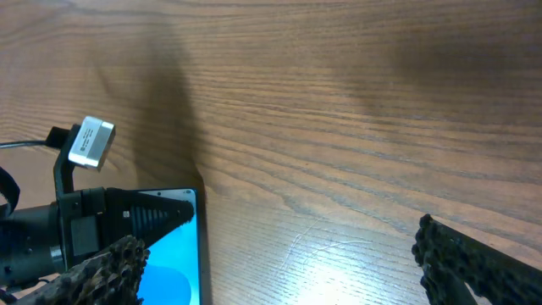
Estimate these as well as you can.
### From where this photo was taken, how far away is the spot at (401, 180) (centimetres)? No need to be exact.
21 cm

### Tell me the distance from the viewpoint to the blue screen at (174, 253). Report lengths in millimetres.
270 mm

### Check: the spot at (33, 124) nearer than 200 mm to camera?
no

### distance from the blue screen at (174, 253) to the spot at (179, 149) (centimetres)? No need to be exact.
11 cm

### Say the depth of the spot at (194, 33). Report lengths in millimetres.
320 mm

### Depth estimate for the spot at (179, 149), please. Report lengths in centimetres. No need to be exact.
32 cm

